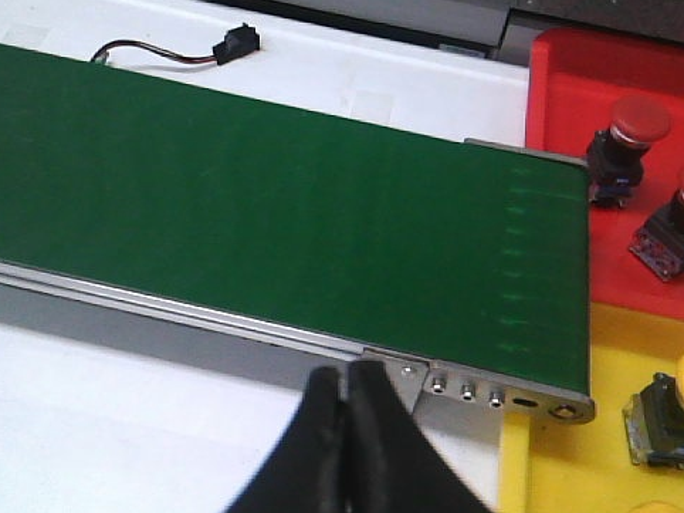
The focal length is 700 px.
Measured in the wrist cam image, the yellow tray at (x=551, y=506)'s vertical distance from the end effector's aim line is 19 cm down.
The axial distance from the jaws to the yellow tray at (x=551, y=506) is 20 cm.
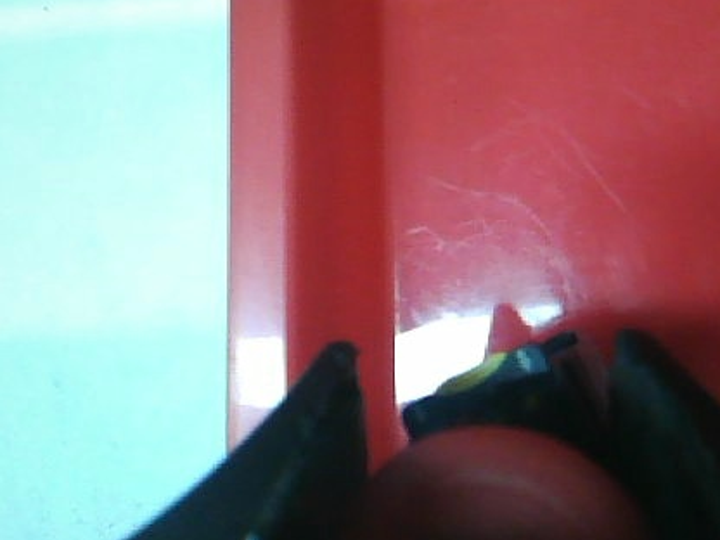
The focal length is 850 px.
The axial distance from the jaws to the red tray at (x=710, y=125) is 8 cm.
